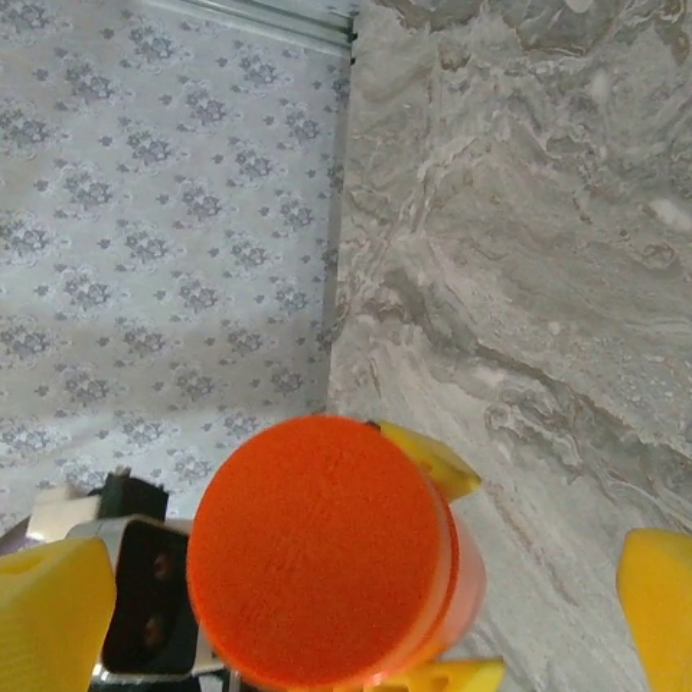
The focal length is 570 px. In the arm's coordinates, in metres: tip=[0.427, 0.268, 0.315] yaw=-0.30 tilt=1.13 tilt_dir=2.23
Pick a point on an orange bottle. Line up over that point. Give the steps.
Orange bottle: at (336, 575)
Going straight down, the gripper lands at: (411, 551)
Error right in the image: about -0.009 m
Error up in the image: about -0.005 m
Image right, in the arm's axes = (cos(yaw), sin(yaw)) = (cos(-0.30), sin(-0.30)) = (0.955, -0.296)
Image up, in the arm's axes = (-sin(yaw), cos(yaw)) = (0.296, 0.955)
Move = error right * image right + error up * image up = -0.009 * (0.955, -0.296) + (-0.005) * (0.296, 0.955) = (-0.010, -0.002) m
Target = tip + move = (0.427, 0.268) + (-0.010, -0.002) = (0.417, 0.266) m
Distance to move = sqrt((-0.010)^2 + (-0.002)^2) = 0.010 m
Already lined up (within 0.02 m)? 0.010 < 0.02, so yes
